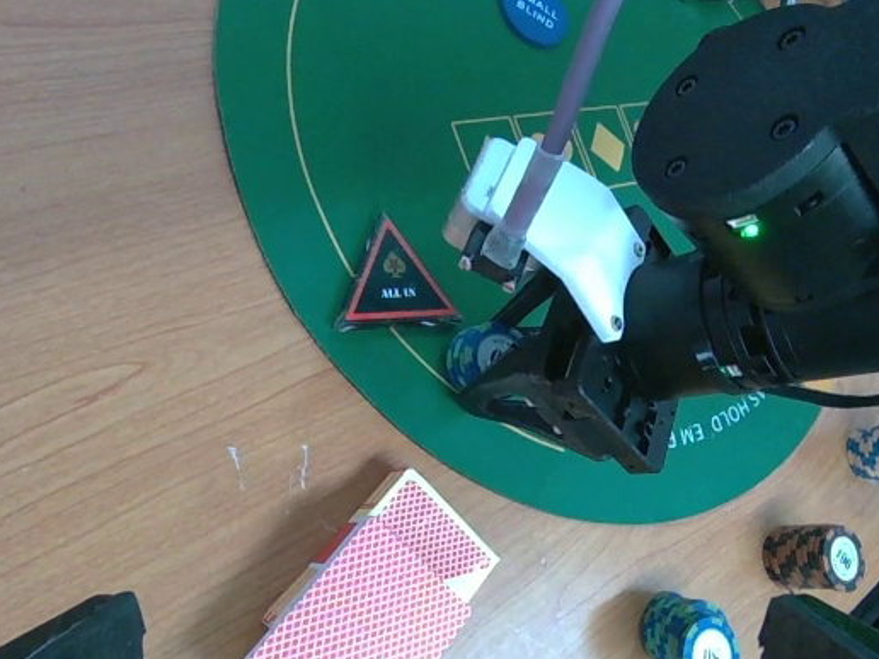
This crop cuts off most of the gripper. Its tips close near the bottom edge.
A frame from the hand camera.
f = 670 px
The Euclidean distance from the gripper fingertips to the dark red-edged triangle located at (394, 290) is 254 mm.
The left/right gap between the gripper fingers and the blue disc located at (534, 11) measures 52 mm to the right.
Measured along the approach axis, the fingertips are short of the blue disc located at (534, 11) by 413 mm.
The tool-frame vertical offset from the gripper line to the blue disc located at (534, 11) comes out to 118 mm up.
